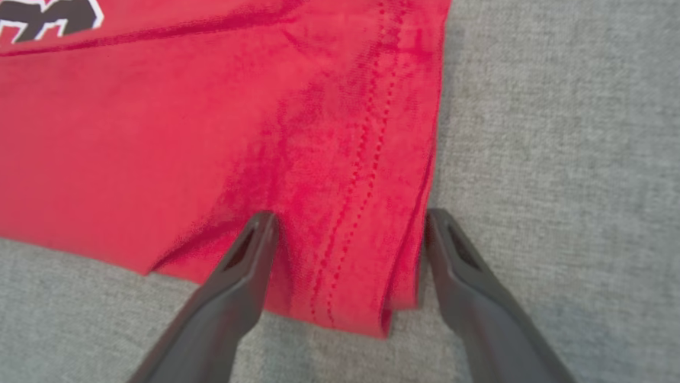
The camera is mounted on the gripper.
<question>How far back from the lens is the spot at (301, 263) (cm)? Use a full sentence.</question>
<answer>The spot at (301, 263) sits 10 centimeters from the camera.</answer>
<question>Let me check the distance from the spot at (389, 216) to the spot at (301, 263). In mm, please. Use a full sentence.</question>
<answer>The spot at (389, 216) and the spot at (301, 263) are 27 millimeters apart.</answer>
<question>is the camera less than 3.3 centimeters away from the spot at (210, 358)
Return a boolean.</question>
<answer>false</answer>
